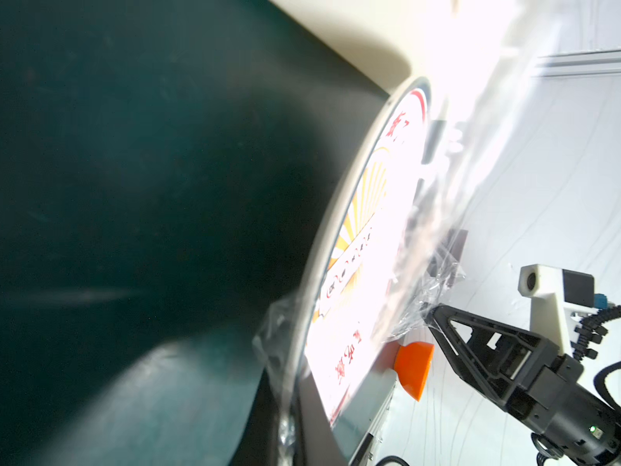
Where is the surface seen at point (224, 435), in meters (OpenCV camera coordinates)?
(-0.041, 0.089, 0.120)

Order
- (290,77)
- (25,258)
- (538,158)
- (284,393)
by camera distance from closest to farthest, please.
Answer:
(25,258)
(284,393)
(290,77)
(538,158)

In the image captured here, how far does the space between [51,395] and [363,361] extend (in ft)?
0.56

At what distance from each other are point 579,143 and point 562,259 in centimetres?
21.9

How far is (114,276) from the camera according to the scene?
6.3cm

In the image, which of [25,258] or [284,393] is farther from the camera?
[284,393]

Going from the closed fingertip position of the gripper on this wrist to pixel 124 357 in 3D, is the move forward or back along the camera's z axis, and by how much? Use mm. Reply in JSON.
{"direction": "back", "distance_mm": 25}

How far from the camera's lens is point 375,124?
80mm

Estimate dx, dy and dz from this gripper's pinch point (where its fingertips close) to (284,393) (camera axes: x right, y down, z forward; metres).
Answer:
(0.001, -0.006, -0.022)

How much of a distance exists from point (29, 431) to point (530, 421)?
0.31 m

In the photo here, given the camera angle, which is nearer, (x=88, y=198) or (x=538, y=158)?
(x=88, y=198)

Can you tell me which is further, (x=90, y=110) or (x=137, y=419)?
(x=137, y=419)

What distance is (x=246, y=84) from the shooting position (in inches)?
3.18

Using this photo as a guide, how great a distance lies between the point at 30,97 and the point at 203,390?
101mm

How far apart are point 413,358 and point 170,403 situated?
0.57 meters

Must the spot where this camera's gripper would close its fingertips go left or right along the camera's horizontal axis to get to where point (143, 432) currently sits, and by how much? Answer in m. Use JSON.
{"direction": "left", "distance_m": 0.046}

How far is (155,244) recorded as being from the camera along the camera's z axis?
70 mm

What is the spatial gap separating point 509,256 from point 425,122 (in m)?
0.61

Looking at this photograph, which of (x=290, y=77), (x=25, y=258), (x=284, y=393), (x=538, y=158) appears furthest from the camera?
(x=538, y=158)

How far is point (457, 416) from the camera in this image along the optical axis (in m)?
0.63

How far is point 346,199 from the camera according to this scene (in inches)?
2.92

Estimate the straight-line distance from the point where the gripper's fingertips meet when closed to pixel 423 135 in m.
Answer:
0.12

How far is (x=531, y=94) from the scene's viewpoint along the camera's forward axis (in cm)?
60.0

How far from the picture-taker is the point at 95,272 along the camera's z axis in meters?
0.06

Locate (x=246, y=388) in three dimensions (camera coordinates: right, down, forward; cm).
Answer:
(-3.2, 7.1, 12.7)

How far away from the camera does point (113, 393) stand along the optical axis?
7.1cm

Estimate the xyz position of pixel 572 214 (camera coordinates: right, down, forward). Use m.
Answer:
(0.513, -0.035, 0.562)
